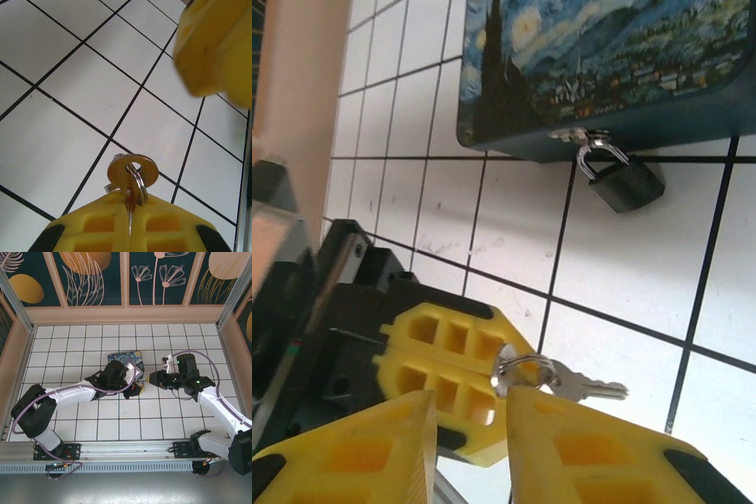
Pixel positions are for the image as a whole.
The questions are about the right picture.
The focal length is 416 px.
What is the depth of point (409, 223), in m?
0.467
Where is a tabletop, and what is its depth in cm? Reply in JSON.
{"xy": [755, 315], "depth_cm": 19.8}
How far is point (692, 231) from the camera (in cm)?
22.4
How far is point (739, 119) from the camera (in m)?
0.181
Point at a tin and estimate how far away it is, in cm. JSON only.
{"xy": [618, 63], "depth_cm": 18.2}
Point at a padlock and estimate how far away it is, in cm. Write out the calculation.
Position in the image: (627, 185)
Edge pixels: (584, 142), (646, 204)
Size in pixels = √((646 - 584)² + (204 - 142)²) = 88 px
Actual size ≈ 5.0 cm
Depth = focal length · actual size / size in pixels = 416 · 5.0 / 88 = 23.6 cm
